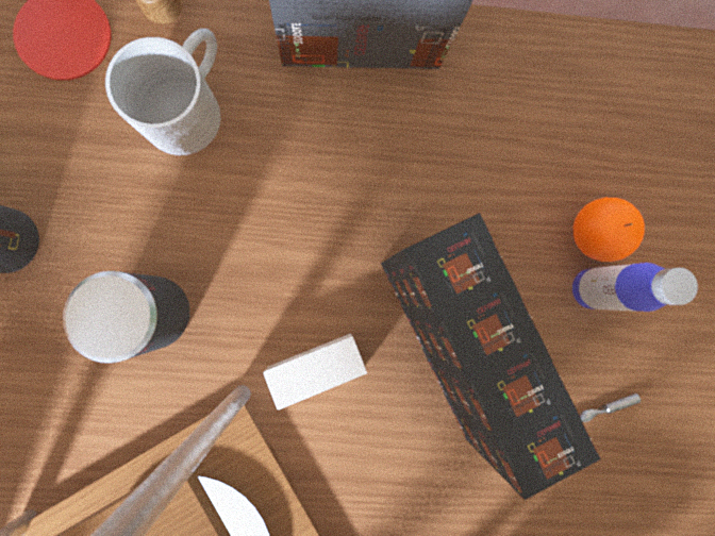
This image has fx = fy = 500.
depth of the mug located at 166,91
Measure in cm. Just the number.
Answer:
52.4
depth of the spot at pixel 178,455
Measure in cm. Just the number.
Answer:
28.8
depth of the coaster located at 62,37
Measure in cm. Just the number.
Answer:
52.1
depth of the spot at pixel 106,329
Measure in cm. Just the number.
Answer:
40.5
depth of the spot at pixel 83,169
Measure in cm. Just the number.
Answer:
51.9
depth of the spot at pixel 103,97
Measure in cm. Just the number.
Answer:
52.4
